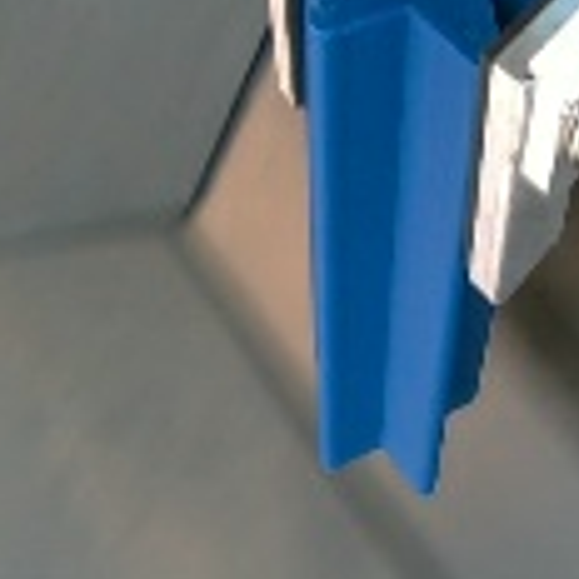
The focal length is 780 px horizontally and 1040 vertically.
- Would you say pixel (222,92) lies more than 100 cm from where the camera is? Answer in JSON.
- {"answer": false}
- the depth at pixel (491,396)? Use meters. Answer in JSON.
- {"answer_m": 0.40}
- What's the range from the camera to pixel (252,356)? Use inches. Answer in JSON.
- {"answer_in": 19}
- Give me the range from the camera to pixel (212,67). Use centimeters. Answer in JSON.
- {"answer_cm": 48}
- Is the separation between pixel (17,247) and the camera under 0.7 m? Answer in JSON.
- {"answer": true}
